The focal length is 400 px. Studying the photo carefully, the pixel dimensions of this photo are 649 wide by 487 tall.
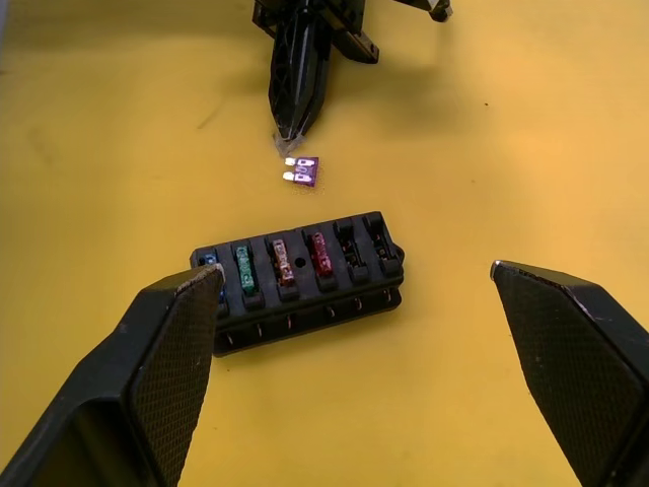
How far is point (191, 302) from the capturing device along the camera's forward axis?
0.080 metres

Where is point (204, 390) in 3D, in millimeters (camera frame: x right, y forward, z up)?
(-26, 89, -33)

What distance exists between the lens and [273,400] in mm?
175

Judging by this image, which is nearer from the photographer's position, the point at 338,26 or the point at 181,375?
the point at 181,375

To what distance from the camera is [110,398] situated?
0.183 ft

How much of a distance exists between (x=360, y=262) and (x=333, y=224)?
0.071 ft

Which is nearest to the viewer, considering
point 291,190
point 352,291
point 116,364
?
point 116,364

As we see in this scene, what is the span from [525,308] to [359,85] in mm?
209

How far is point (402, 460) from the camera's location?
16.3cm

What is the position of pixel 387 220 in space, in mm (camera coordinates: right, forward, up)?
(37, 222, 12)

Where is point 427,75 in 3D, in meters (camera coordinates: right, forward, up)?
(0.073, 0.271, 0.115)

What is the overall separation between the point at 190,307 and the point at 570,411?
0.076 meters

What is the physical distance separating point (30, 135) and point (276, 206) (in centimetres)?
14.0

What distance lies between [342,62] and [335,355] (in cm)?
19.4

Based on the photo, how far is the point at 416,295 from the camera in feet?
0.669

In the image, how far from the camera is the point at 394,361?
0.616 feet

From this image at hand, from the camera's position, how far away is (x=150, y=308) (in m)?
0.071

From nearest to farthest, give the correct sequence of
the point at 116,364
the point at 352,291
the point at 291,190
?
the point at 116,364 → the point at 352,291 → the point at 291,190

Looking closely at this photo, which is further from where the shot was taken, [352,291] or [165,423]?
[352,291]

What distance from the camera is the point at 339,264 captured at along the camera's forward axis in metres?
0.177

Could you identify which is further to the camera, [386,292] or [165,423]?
[386,292]

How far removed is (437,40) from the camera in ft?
0.940

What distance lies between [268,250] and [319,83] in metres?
0.120
